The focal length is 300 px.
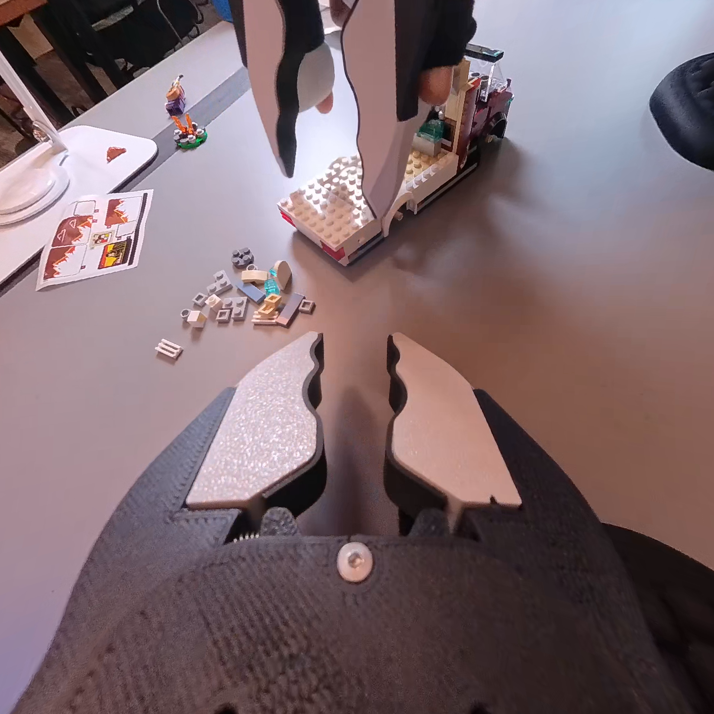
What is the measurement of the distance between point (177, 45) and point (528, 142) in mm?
2286

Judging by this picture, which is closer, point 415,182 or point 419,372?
point 419,372

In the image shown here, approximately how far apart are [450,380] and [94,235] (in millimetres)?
317

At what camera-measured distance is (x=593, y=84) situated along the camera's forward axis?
0.842ft

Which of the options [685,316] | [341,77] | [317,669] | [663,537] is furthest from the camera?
[341,77]

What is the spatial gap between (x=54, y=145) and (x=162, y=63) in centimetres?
21.4

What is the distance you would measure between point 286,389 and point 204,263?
0.18 m

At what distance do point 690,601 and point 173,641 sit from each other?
146mm

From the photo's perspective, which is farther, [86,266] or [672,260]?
[86,266]

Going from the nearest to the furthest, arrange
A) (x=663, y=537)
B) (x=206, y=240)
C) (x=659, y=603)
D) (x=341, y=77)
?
(x=659, y=603)
(x=663, y=537)
(x=206, y=240)
(x=341, y=77)

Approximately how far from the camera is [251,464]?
0.230 feet

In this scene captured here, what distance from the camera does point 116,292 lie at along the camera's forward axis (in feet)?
0.73

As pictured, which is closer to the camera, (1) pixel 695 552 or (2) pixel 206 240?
(1) pixel 695 552

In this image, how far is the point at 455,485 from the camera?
6.6 cm

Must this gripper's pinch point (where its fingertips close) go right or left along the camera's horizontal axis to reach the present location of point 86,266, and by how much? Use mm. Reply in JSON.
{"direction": "left", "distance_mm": 214}

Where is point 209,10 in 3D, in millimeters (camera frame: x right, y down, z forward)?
(-952, -2234, 1930)

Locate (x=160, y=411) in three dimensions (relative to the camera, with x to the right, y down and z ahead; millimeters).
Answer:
(-113, 32, 172)

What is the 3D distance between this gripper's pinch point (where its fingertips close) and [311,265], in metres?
0.09

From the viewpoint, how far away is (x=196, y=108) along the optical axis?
338 mm

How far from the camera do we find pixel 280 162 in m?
0.20

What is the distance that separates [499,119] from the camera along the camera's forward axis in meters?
0.22

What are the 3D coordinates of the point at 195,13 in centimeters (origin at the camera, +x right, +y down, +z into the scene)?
(-79.0, -167.7, 146.4)

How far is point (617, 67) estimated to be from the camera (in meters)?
0.26

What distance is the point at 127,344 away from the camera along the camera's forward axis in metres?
0.20

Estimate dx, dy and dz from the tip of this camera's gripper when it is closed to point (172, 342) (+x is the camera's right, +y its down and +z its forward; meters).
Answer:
(-0.119, 0.000, 0.050)

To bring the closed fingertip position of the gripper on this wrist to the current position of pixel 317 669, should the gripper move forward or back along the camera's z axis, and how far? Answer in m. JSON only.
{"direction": "back", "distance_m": 0.105}

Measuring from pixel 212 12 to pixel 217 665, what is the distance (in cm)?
309.3
